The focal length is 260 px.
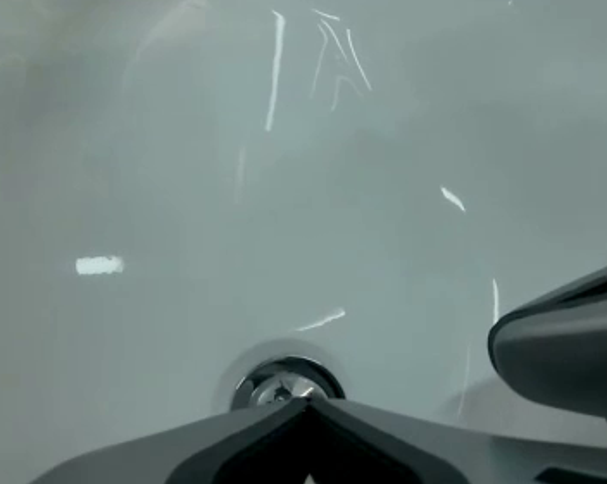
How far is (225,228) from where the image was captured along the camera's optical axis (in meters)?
0.159

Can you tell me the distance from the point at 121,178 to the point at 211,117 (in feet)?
0.287

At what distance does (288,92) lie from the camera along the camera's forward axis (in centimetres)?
24.0

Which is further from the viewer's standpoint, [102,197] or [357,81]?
[357,81]

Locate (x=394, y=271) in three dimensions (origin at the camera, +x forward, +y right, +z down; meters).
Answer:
(0.176, 0.064, 0.020)

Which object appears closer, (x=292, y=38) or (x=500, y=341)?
(x=500, y=341)

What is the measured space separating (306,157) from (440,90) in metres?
0.169

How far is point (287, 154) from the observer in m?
0.202

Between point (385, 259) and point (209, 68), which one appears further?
point (209, 68)

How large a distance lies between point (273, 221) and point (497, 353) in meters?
0.141

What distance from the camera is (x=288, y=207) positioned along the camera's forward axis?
0.180 m

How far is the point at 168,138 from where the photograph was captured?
0.178 meters

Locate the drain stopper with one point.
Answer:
[288, 386]

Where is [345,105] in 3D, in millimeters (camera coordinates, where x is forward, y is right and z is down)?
(238, 40, -131)

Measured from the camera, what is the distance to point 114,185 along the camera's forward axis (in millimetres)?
151

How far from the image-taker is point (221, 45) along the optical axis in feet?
0.845

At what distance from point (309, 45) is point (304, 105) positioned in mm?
107

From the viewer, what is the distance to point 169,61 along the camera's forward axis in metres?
0.224
